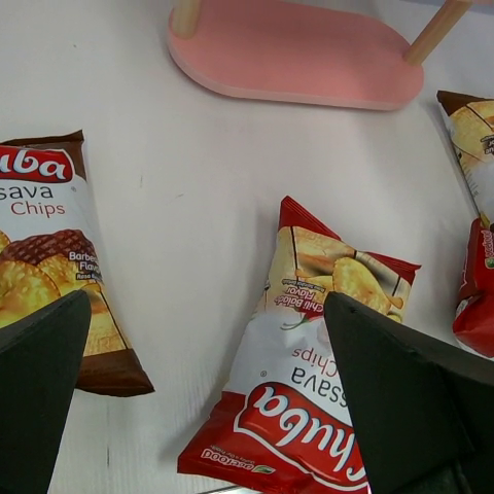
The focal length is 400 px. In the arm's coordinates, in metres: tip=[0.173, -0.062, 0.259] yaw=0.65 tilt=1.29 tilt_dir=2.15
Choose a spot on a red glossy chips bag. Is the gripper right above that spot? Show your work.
Red glossy chips bag: at (277, 434)
Going straight down, the gripper lands at: (148, 376)
Offset right in the image ≈ 0.099 m
Offset up in the image ≈ -0.048 m
Image right, in the arm's axes = (cos(yaw), sin(yaw)) = (cos(0.65), sin(0.65)) = (0.796, 0.605)
Image up, in the arm's axes = (-sin(yaw), cos(yaw)) = (-0.605, 0.796)
Move = offset right · image right + offset up · image up = 0.099 · (0.796, 0.605) + (-0.048) · (-0.605, 0.796) = (0.108, 0.022) m
New position = tip + move = (0.173, -0.062) + (0.108, 0.022) = (0.281, -0.040) m
Length of the move = √(0.108² + 0.022²) = 0.110 m
Lined up (within 0.02 m)? 0.110 ≥ 0.02, so no
